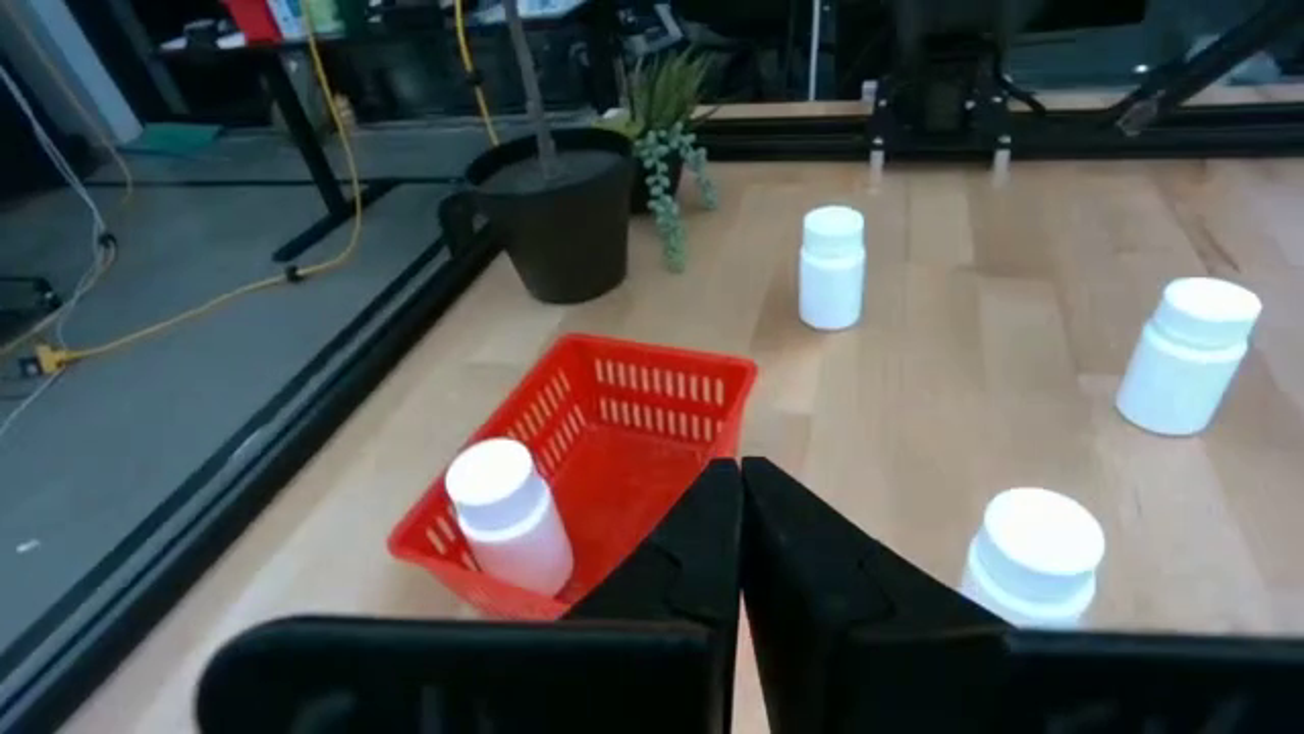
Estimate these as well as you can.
How far is the bottle at (1192, 345) from me, looking through this camera? (Unit: inches)

12

Work out how long the bottle at (1192, 345) is. (Unit: inches)

3

Which one's nearer, the white cap at (496, 486) or the basket at (622, 410)?

white cap

